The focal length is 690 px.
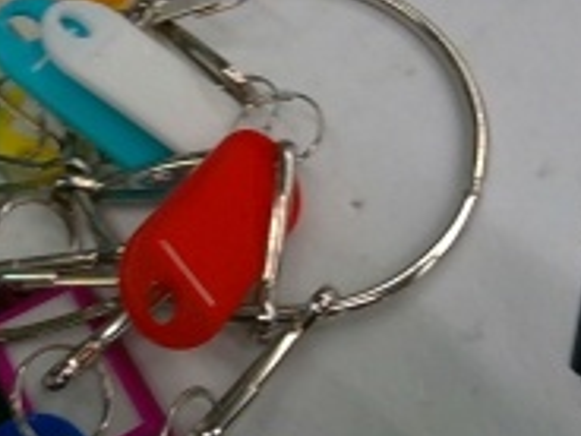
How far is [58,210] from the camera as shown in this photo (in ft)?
0.431

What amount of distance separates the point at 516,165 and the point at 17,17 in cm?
10.4

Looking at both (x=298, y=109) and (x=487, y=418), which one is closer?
(x=487, y=418)

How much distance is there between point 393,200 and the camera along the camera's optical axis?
5.49 inches

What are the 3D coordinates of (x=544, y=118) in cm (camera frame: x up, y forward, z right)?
(2.1, 15.1, 5.2)

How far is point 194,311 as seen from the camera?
10.8cm

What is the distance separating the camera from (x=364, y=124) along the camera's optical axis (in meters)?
0.148

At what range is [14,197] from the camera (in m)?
0.133

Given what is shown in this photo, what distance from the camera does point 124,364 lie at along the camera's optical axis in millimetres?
115

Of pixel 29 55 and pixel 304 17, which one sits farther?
pixel 304 17

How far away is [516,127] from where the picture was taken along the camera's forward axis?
149 mm

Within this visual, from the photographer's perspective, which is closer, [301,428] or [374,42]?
[301,428]

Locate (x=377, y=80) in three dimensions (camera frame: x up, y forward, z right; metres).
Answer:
(0.030, 0.153, 0.018)

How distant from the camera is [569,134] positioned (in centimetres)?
14.9

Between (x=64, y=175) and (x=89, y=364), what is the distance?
3.9cm
